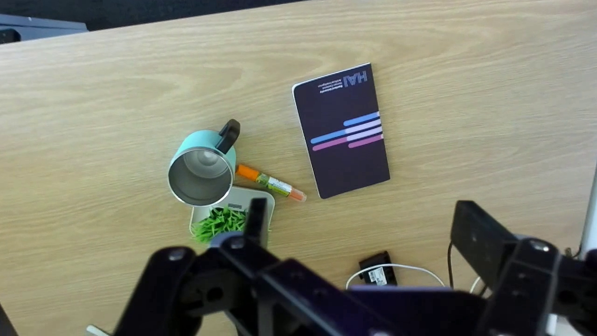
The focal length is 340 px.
To pick up the dark purple notebook near (334, 98), how wide is it across (inches)? Use a full sentence.
The real-world width of the dark purple notebook near (334, 98) is close to 5 inches.
what length is the dark purple notebook near (334, 98)
Answer in inches. Use a full sentence.
The longest side of the dark purple notebook near (334, 98) is approximately 8 inches.
What's the spatial distance between the teal-blue cylindrical cup near (202, 168) and the dark purple notebook near (334, 98) (inches)? Use a full sentence.
As the crow flies, the teal-blue cylindrical cup near (202, 168) to the dark purple notebook near (334, 98) is 10 inches.
